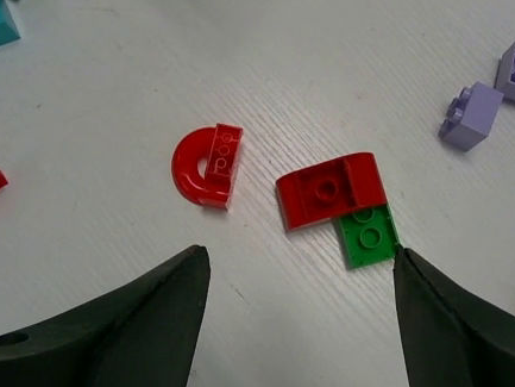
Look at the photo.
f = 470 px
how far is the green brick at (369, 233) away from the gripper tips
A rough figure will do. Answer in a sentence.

It's 0.14 meters.

